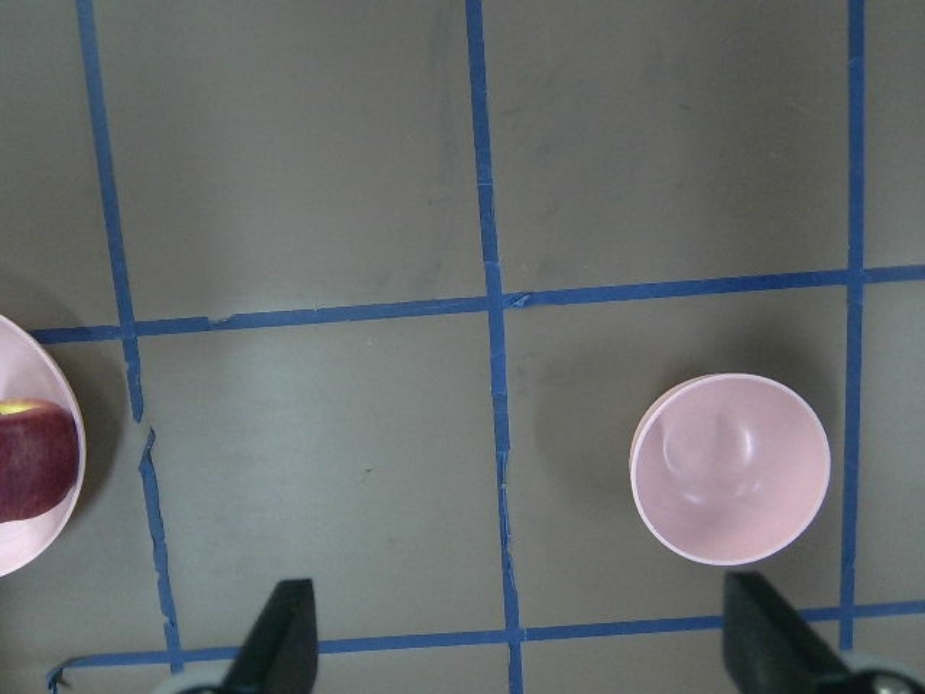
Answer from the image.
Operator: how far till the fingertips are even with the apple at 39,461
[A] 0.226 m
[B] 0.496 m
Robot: A
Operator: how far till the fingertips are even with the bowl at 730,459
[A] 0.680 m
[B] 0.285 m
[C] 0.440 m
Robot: B
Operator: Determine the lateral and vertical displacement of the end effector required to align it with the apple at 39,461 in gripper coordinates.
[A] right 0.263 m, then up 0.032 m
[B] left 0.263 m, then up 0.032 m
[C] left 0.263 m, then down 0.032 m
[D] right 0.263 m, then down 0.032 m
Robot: C
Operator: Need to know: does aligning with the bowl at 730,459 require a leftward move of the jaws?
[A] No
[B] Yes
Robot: A
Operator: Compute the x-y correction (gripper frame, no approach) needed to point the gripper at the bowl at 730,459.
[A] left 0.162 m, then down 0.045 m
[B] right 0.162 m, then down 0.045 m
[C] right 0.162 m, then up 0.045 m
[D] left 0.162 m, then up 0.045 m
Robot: B
